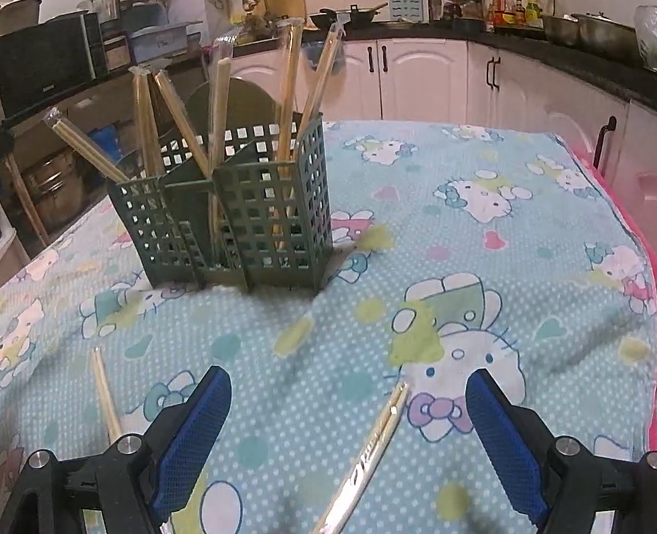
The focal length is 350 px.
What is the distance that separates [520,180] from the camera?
39.0cm

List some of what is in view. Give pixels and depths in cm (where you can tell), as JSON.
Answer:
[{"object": "microwave", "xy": [43, 60]}, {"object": "Hello Kitty cloth", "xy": [466, 261], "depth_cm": 27.6}, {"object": "dark green slotted utensil holder", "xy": [238, 215], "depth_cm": 24.7}]

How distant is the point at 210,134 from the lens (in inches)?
8.32

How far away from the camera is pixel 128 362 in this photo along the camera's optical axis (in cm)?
23.7

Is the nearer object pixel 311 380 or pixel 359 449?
pixel 359 449

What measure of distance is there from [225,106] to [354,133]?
404 millimetres

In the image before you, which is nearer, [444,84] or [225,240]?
[225,240]

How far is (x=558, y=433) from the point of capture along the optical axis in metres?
0.15

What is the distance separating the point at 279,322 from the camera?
0.25 m

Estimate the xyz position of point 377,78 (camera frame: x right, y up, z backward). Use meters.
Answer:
(0.215, 0.873, -1.448)

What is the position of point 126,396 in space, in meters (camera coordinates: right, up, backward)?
(-0.148, -0.091, -0.212)

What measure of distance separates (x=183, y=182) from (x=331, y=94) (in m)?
1.50

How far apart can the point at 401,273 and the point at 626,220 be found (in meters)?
0.30

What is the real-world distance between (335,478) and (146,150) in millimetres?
308

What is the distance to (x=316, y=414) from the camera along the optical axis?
0.19m

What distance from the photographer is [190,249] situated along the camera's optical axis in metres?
0.28

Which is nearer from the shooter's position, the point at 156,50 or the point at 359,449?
the point at 359,449

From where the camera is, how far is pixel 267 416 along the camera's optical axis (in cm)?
19.3
